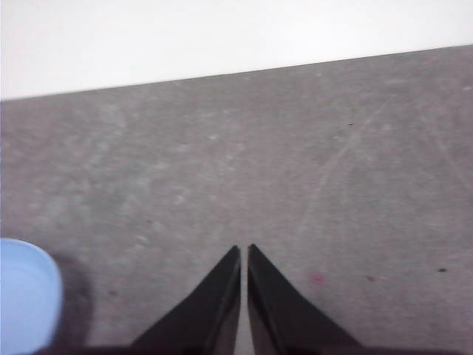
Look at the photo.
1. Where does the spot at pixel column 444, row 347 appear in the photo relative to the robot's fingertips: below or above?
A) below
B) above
A
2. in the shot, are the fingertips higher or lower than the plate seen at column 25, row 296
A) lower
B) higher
B
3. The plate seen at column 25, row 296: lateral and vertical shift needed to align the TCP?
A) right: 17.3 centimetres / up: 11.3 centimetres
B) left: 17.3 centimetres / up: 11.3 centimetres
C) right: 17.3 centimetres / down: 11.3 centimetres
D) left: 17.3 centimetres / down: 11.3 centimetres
D
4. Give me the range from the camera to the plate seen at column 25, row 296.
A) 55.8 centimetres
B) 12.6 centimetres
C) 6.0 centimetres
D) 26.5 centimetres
D
